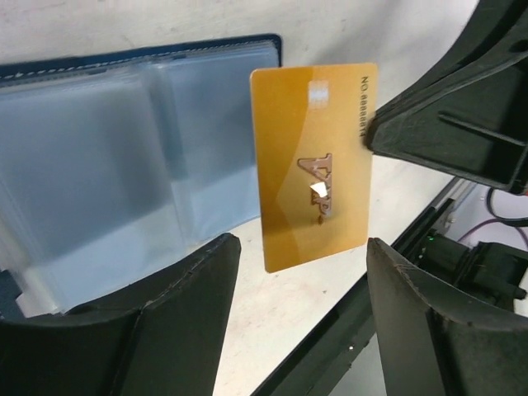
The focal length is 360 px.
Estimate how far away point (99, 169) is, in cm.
14.9
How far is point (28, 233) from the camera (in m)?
0.14
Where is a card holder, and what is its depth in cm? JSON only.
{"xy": [112, 168], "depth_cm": 15.3}
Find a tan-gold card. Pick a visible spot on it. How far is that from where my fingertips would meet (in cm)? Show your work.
Where the fingertips would meet: at (300, 243), depth ≈ 14.9 cm
Tan-gold card: at (313, 102), depth ≈ 13.8 cm
Ahead = object depth − fingertip depth = 13.8 − 14.9 = -1.1 cm
Right of the fingertips ≈ 0.5 cm
Down from the fingertips ≈ -5.5 cm
Straight-line distance = √(ahead² + right² + down²) = √((-1.1)² + 0.5² + (-5.5)²) = 5.6 cm
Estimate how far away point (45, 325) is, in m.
0.04
